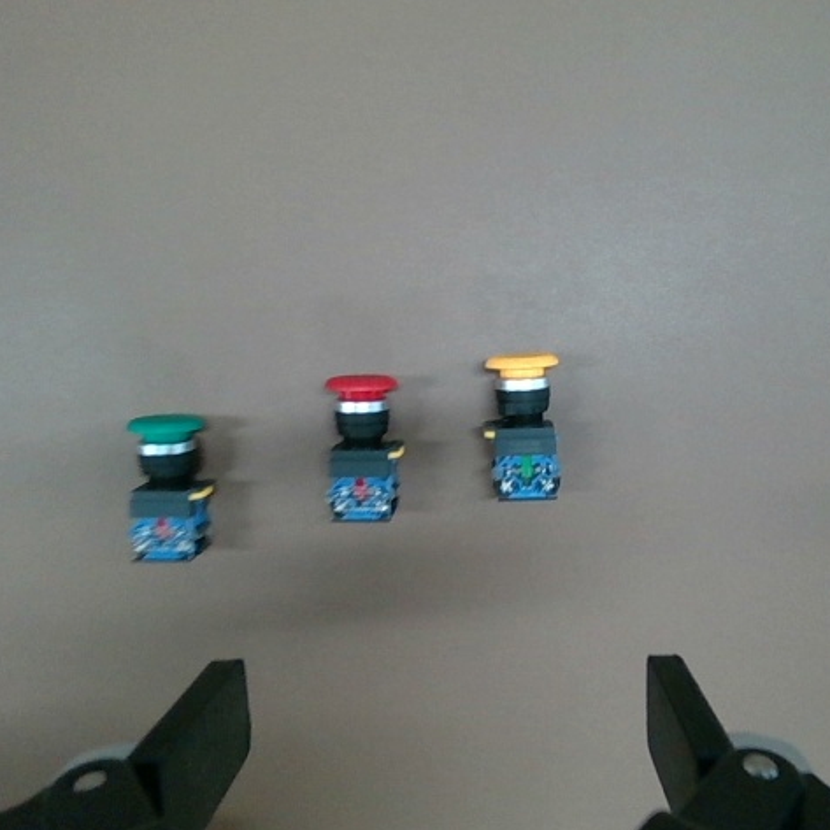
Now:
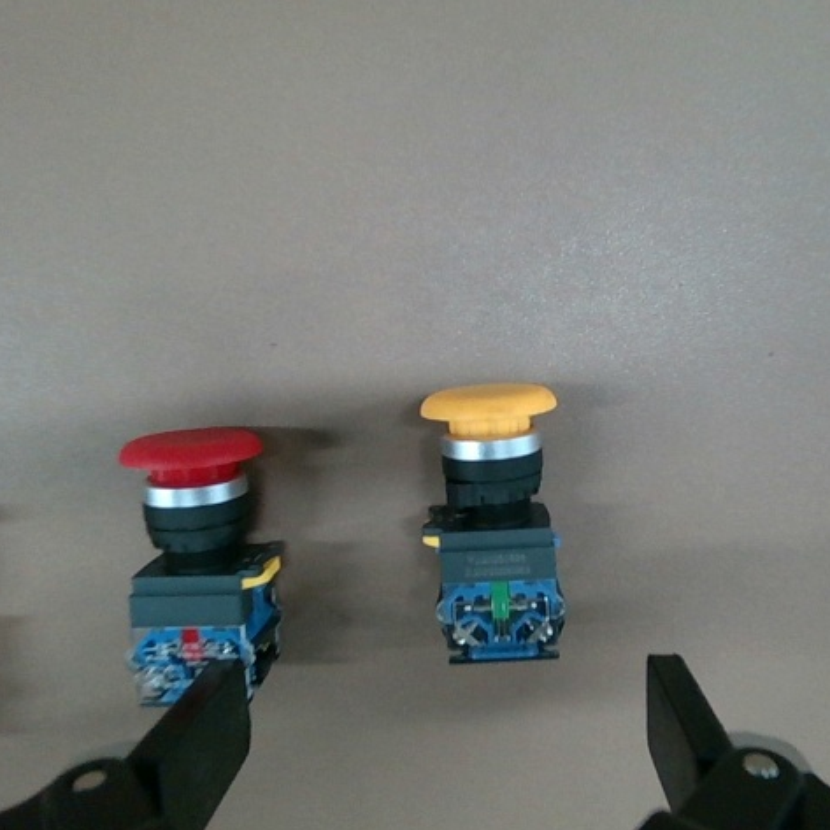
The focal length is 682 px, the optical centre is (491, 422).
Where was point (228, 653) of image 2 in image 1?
[379, 494]
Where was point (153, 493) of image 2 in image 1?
[341, 405]
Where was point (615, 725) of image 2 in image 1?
[589, 551]
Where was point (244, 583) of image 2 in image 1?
[389, 455]
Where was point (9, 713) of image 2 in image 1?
[243, 537]
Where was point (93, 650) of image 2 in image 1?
[292, 501]
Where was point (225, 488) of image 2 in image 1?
[379, 404]
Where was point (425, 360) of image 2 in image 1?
[485, 338]
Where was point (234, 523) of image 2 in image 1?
[382, 424]
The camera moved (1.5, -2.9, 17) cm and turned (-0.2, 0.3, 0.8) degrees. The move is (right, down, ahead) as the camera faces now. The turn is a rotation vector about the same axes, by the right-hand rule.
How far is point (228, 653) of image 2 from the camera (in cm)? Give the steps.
Same point in image 1: (379, 494)
Lens distortion: small
Corrected for the turn = (379, 494) rotated by (0.2, -0.3, -0.8) degrees = (376, 493)
Disparity in y = 493 - 653 = -160 px
Pixels from centre = 493 - 422 = 71 px
Depth = (focal length · move down - pixels from centre · move ahead) / disparity = (682 · (-2.9) - 71 · 17) / (-160) = (-1977.8 - 1207) / (-160) = -3184.8 / (-160) = 19.9 cm
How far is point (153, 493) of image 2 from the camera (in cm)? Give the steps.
Same point in image 1: (341, 405)
Lens distortion: small
Corrected for the turn = (341, 405) rotated by (0.2, -0.3, -0.8) degrees = (337, 405)
Disparity in x = 337 - 153 = 184 px
Pixels from centre = 337 - 491 = -154 px
Depth = (focal length · move right - pixels from centre · move ahead) / disparity = (682 · 1.5 - (-154) · 17) / 184 = (1023 - (-2618)) / 184 = 3641 / 184 = 19.8 cm
